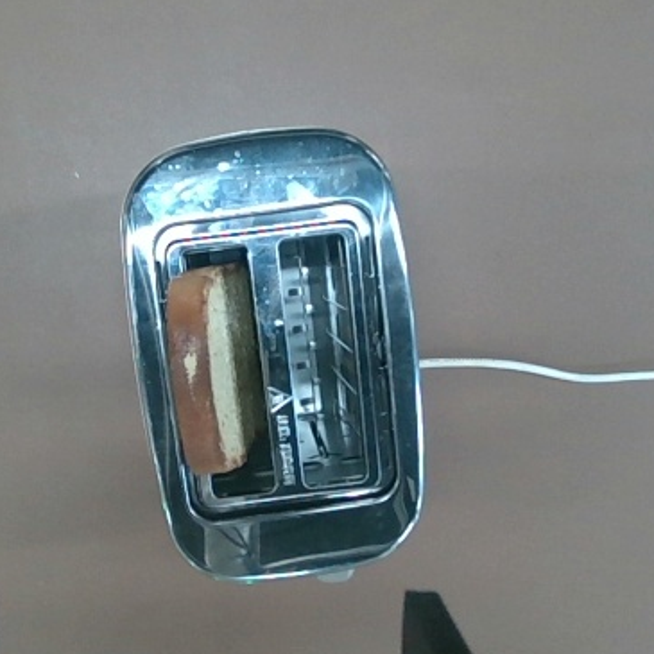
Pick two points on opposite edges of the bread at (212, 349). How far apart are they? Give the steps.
Physical size ≈ 10.1 cm
Edge pixels: (203, 268), (226, 469)
Size in pixels = sqrt((226 - 203)^2 + (469 - 268)^2) = 202 px
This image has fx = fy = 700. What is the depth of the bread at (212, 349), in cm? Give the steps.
Depth = focal length * physical size / size in pixels = 700 * 10.1 / 202 = 35.0 cm
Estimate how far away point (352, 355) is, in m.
0.388
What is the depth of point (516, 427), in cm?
57.8
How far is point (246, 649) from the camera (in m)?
0.601
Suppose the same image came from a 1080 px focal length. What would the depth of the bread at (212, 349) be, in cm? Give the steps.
Depth = focal length * physical size / size in pixels = 1080 * 10.1 / 202 = 54.0 cm
